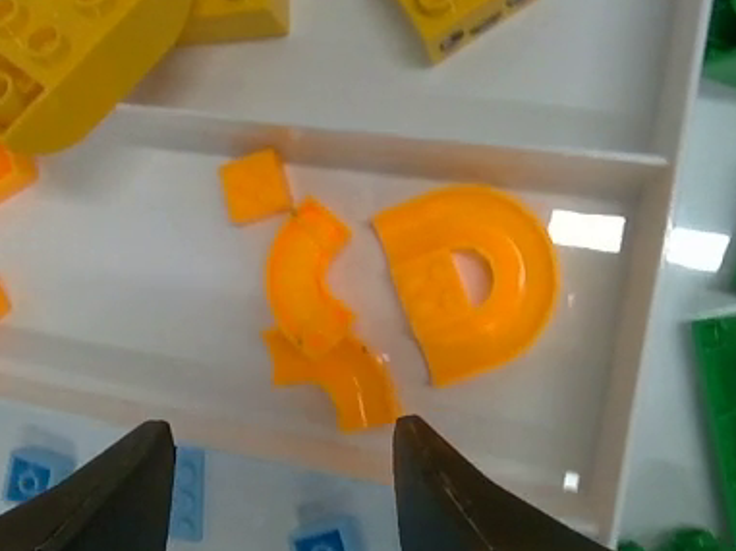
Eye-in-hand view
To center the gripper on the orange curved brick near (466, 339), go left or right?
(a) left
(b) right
b
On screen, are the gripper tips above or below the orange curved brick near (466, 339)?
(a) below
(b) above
a
